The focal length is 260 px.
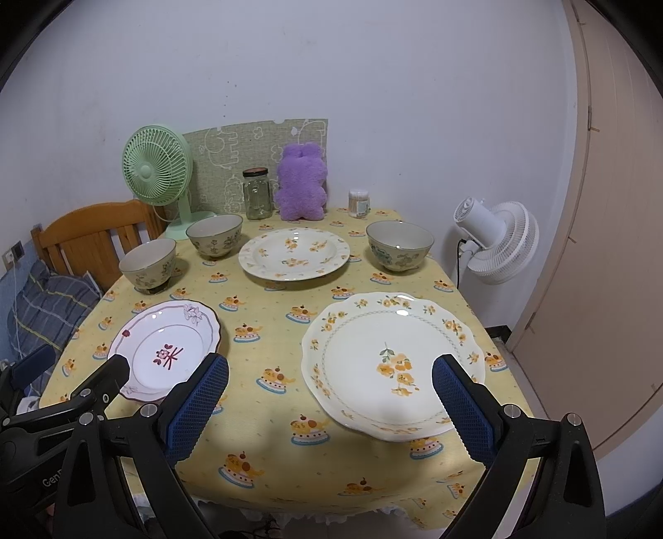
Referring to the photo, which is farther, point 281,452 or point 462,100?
point 462,100

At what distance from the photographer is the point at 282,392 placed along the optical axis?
0.263 metres

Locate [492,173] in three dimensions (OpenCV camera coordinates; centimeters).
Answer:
(58.3, -39.7, 71.6)

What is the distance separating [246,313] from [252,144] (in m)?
0.538

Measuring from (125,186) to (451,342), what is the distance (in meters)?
1.024

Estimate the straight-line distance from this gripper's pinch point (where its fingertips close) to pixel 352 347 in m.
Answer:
0.185

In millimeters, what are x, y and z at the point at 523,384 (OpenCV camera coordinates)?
(1009, 518, 967)

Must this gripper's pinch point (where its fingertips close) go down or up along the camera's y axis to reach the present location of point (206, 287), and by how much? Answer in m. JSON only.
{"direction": "up", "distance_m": 0.030}

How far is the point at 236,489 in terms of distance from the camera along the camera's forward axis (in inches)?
6.52

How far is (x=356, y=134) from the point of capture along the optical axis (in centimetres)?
64.9

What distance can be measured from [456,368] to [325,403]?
0.513ft

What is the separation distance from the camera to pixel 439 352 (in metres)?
0.296

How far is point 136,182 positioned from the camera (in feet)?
1.517

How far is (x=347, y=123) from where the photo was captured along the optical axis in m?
0.629

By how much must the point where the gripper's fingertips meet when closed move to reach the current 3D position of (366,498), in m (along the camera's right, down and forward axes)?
(0.031, 0.152, 0.036)

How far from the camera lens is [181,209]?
2.017 ft

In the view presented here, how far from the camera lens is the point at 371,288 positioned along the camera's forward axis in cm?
42.4

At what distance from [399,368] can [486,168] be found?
808 millimetres

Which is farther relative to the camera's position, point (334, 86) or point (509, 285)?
point (509, 285)

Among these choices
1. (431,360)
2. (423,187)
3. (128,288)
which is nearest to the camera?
(431,360)

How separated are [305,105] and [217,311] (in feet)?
1.959

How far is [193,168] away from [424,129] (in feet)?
2.376

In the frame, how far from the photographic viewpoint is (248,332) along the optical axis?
0.337 m

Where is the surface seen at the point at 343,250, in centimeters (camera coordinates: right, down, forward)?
(2.5, -6.2, 46.8)

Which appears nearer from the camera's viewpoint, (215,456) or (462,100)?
(215,456)

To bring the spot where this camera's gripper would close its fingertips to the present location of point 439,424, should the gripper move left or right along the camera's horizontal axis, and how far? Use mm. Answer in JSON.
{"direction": "right", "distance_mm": 102}

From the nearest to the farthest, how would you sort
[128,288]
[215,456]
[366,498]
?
[366,498]
[215,456]
[128,288]
